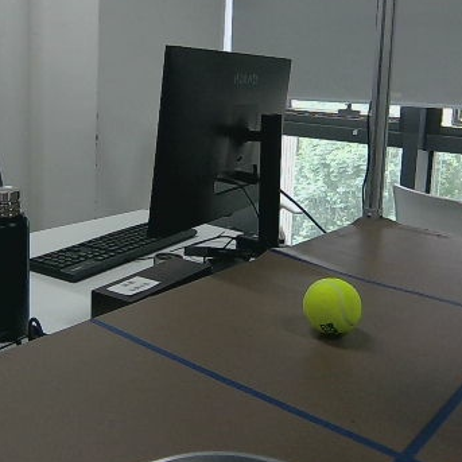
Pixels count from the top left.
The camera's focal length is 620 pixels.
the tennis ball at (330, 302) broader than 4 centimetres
yes
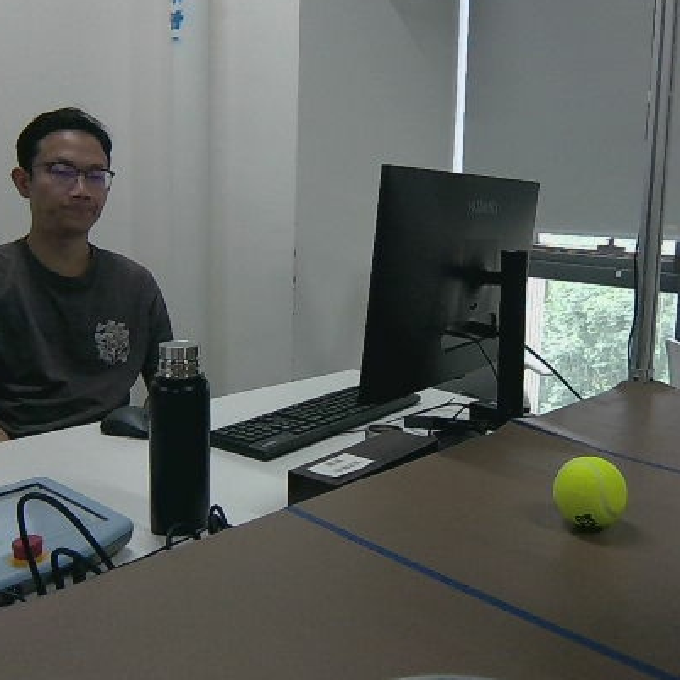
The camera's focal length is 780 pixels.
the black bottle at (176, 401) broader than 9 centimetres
no
